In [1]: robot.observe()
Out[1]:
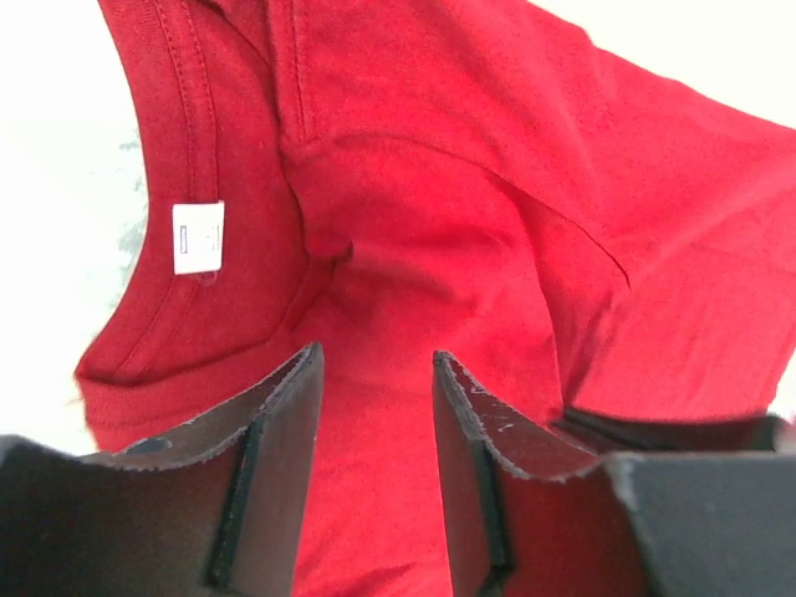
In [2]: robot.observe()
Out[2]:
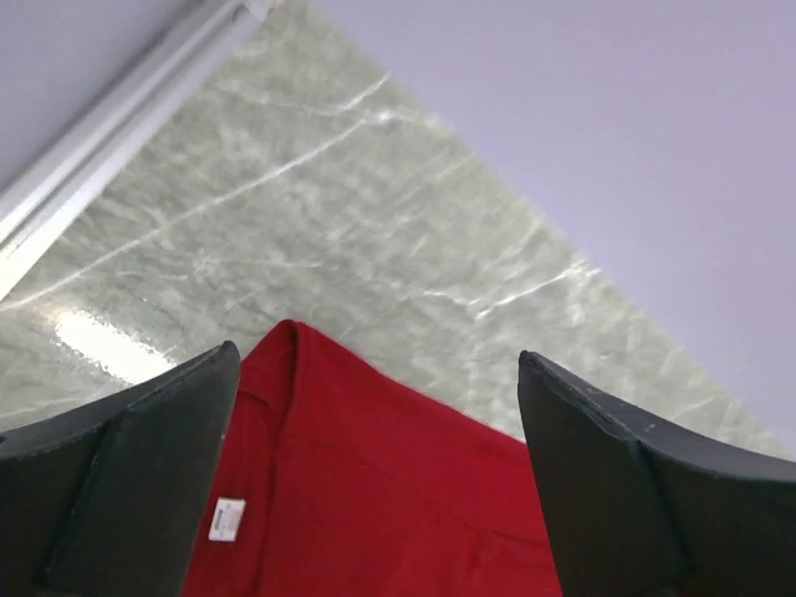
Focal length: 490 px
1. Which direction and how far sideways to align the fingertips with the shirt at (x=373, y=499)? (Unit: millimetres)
left 13 mm
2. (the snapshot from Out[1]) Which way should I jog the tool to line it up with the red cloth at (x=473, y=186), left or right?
right
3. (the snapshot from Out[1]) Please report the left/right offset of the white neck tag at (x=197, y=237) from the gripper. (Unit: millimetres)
left 71 mm
